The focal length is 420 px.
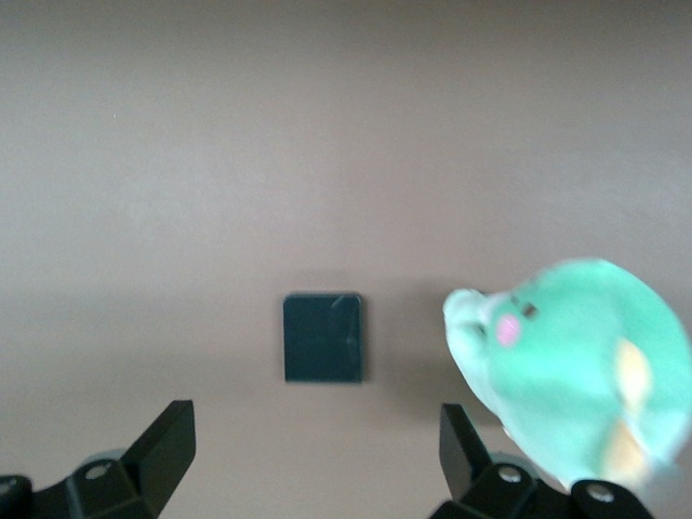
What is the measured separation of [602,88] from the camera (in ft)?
1.19

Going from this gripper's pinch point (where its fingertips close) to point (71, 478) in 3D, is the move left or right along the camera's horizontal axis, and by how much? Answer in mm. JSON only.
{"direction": "left", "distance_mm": 58}

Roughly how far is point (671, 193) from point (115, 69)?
1.724 feet

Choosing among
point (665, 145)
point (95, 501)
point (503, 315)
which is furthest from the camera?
point (665, 145)

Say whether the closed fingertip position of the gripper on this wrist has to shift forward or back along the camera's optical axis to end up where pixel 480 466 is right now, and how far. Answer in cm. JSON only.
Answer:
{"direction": "back", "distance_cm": 5.1}

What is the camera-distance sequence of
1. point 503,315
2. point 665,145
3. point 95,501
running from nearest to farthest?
point 95,501
point 503,315
point 665,145

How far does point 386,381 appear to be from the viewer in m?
0.39

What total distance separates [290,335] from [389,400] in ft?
0.37

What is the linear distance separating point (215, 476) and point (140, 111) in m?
0.37

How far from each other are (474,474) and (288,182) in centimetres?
32.3

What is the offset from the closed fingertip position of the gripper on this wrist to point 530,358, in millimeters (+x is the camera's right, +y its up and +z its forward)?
(107, 8, 57)

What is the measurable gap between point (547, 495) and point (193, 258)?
0.37 meters

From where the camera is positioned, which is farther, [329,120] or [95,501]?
[329,120]

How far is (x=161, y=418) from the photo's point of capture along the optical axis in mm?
133

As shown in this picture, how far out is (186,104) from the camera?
0.40m

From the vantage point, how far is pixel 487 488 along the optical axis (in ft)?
0.33

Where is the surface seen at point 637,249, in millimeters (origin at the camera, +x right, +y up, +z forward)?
(254, 11, 365)

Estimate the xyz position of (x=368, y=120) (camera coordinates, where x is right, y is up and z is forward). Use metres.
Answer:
(0.018, 0.129, 0.382)

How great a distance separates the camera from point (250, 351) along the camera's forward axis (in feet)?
1.33

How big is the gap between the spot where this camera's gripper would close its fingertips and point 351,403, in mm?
247

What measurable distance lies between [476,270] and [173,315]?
0.962ft

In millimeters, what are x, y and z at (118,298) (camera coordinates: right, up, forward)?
(-230, -38, 415)

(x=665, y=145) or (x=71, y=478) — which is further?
(x=665, y=145)

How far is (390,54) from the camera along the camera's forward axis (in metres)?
0.38

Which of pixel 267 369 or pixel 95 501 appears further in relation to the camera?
pixel 267 369

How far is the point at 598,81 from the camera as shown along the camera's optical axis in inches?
14.23

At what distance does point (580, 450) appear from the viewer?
0.682ft
